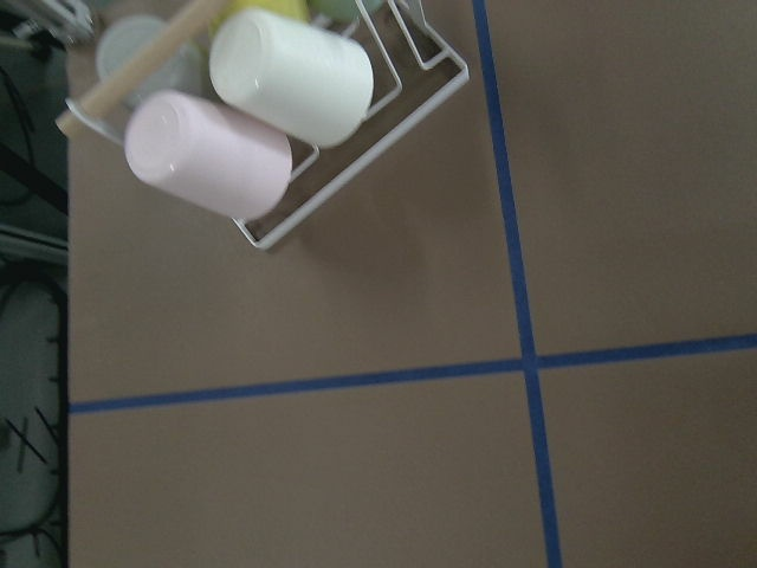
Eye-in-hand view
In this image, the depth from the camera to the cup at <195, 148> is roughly 32 centimeters.
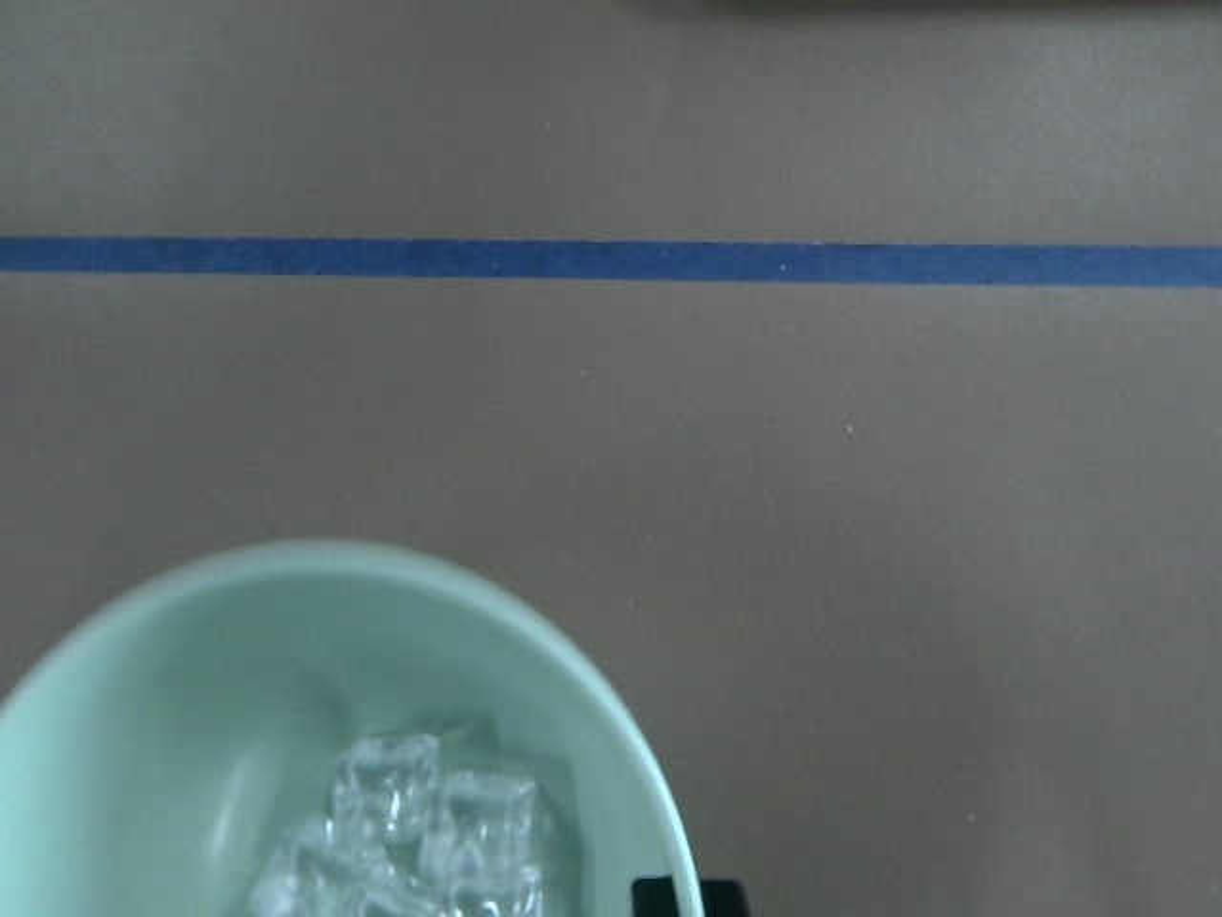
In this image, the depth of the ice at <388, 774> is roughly 19 centimeters.
